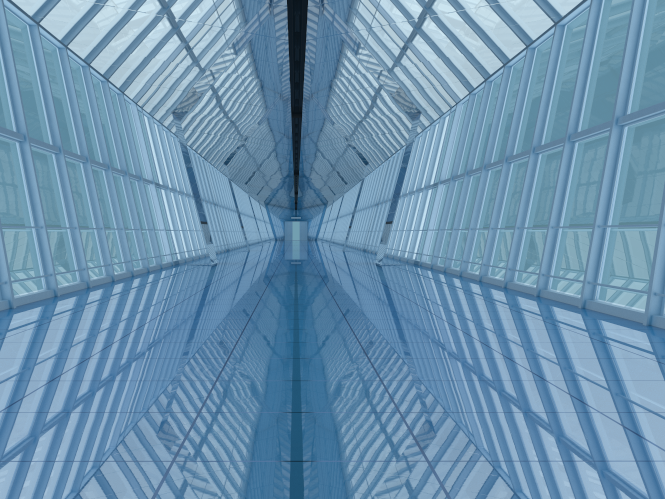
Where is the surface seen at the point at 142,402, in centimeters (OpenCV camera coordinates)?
(-102, 77, 503)

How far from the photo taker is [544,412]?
15.9ft

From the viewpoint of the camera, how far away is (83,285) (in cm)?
1461

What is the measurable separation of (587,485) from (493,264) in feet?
84.5

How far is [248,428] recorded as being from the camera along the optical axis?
14.5ft

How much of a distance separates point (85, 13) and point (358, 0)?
502cm

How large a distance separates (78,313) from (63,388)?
16.3 feet

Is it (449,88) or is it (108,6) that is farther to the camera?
(449,88)

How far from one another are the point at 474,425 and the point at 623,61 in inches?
314

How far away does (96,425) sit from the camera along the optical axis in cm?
445

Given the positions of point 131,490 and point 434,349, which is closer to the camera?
point 131,490

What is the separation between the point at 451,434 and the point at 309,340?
11.6ft

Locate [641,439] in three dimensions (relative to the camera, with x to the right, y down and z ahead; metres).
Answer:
(1.35, 0.77, 4.27)

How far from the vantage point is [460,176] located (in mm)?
22038

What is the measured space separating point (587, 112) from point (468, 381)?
25.7 metres

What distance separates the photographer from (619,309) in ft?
32.9

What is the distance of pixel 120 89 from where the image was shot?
22.1m

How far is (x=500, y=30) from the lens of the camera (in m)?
14.6

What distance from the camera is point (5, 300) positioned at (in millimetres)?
10790

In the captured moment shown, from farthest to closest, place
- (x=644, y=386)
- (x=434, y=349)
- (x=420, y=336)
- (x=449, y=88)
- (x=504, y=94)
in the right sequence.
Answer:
(x=449, y=88) → (x=504, y=94) → (x=420, y=336) → (x=434, y=349) → (x=644, y=386)

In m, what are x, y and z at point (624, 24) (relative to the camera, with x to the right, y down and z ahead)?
(11.46, -8.44, 32.62)

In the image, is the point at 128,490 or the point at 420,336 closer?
the point at 128,490

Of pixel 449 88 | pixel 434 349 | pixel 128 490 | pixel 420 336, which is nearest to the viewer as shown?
pixel 128 490
